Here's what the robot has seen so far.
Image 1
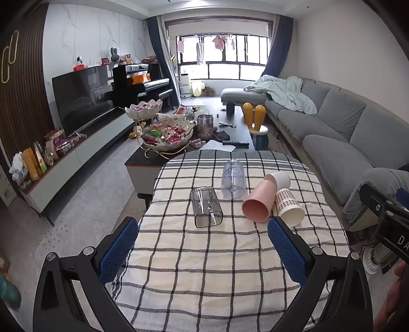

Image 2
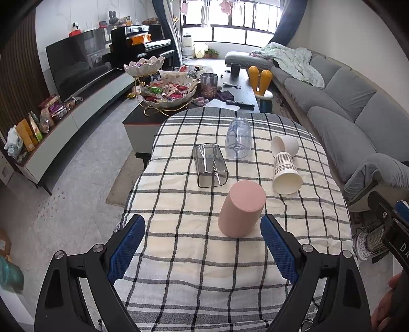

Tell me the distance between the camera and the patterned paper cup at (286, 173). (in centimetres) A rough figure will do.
31 cm
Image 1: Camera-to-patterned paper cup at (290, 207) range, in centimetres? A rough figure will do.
33 cm
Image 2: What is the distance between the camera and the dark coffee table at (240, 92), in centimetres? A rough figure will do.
94 cm
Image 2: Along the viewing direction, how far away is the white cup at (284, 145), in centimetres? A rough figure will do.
37 cm
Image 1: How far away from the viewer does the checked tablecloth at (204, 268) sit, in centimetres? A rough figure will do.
29 cm
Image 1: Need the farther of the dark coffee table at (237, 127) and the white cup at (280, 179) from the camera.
the dark coffee table
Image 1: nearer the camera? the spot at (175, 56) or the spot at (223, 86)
the spot at (175, 56)
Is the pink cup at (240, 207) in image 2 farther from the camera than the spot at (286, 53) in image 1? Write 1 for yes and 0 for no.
0
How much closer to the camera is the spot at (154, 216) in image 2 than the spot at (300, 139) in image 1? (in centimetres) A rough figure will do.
85 cm
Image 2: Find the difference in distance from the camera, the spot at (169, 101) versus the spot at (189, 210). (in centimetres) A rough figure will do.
31 cm
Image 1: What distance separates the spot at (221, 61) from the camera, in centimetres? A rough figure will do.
377 cm
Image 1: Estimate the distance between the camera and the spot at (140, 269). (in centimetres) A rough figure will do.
28 cm
